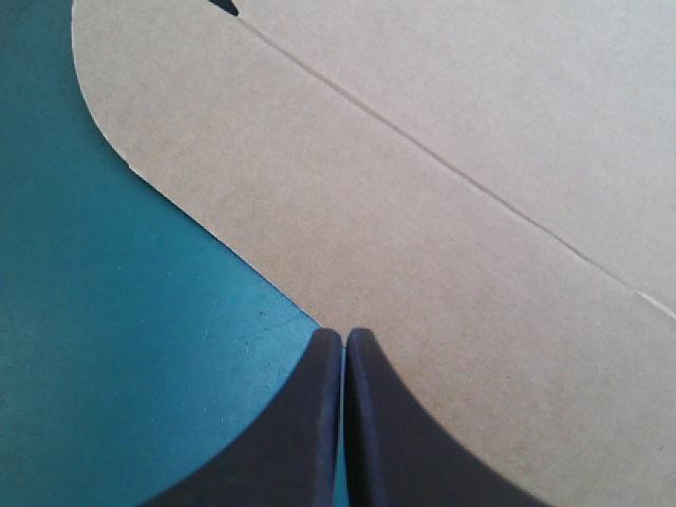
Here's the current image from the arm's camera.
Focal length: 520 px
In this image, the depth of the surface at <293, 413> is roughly 3.3 in.
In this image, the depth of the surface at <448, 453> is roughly 2.8 in.
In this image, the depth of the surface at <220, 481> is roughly 2.5 in.
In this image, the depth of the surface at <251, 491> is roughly 2.4 in.
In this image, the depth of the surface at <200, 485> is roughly 2.5 in.
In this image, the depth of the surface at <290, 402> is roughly 3.4 in.
